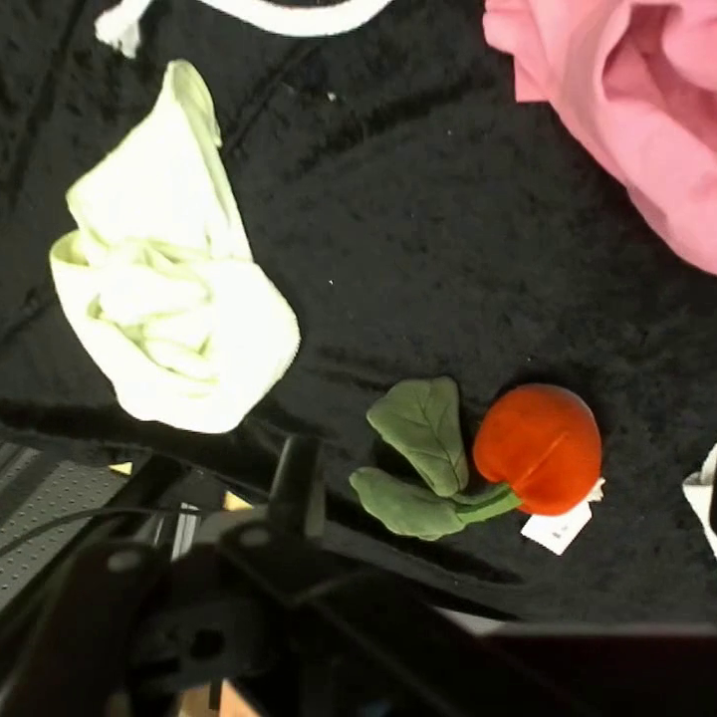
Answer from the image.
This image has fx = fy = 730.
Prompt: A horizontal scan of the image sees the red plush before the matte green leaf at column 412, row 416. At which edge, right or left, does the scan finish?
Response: left

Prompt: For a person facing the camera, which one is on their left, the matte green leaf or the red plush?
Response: the red plush

